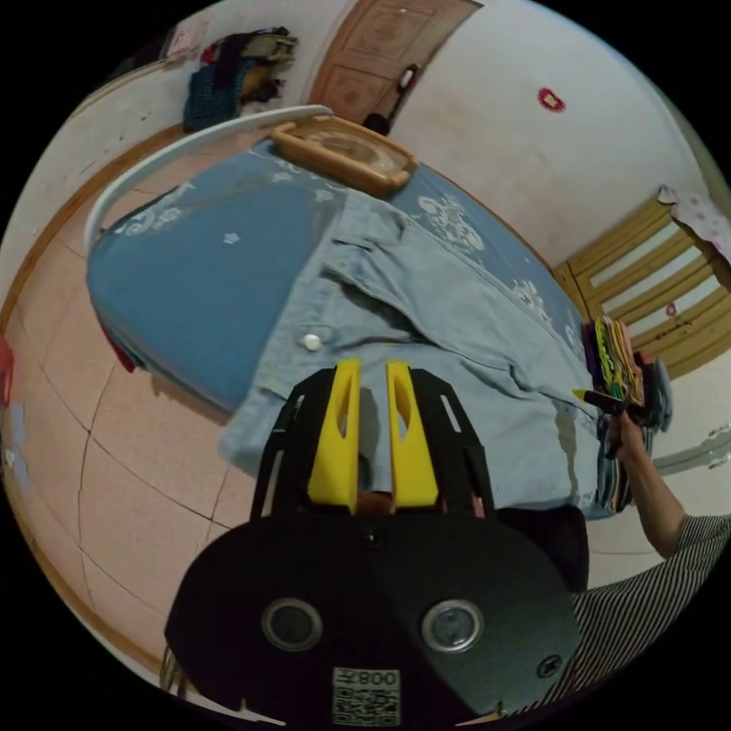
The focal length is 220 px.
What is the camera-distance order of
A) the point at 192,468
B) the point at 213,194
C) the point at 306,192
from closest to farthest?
the point at 213,194 < the point at 306,192 < the point at 192,468

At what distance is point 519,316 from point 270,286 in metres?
0.72

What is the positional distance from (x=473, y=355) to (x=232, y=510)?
96.5 cm

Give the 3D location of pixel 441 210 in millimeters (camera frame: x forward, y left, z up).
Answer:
(648, -265, 547)

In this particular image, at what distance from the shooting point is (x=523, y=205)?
1888 mm

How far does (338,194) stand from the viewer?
1.573 ft

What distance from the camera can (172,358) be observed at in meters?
0.26

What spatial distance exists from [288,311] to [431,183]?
0.84 m

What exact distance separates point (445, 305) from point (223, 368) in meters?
0.44

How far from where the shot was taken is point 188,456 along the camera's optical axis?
66.3cm

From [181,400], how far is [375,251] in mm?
896

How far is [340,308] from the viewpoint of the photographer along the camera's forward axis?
0.36 metres

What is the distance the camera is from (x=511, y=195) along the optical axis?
186.1cm

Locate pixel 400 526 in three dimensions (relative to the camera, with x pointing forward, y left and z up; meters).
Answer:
(0.049, -0.009, -0.042)

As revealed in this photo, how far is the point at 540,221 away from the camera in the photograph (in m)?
1.94

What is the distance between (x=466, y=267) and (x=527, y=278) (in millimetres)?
469

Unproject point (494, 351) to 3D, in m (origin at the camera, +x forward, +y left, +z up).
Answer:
(0.455, -0.292, 0.034)

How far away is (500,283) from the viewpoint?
60.6cm

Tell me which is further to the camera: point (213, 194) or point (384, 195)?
point (384, 195)

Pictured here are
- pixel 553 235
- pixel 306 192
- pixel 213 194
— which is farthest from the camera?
pixel 553 235

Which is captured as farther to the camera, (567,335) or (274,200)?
(567,335)

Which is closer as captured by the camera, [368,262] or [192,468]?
[368,262]

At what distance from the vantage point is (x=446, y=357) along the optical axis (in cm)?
38.7
